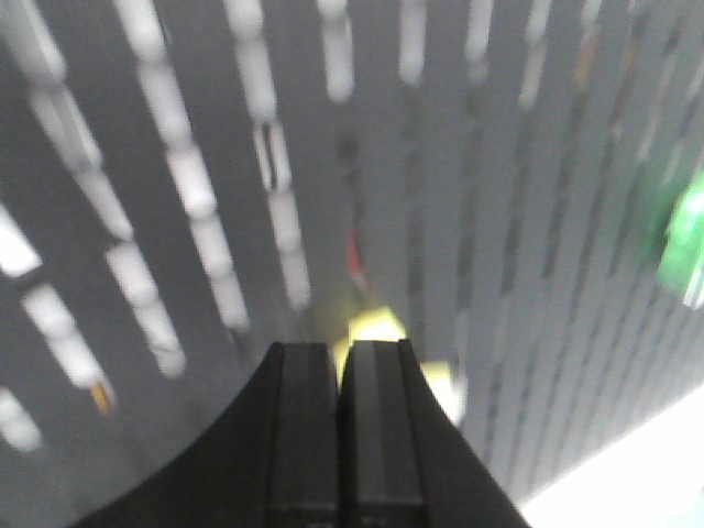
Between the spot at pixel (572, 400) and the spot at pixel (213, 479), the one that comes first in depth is the spot at pixel (213, 479).
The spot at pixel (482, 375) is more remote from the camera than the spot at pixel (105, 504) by 5.0cm.
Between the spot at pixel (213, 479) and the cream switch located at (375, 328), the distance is 8.1cm.
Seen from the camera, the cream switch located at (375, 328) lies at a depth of 14.6cm.
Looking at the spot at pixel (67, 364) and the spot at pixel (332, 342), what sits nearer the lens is the spot at pixel (67, 364).
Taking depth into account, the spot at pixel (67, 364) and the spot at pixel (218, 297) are 3.4cm apart.
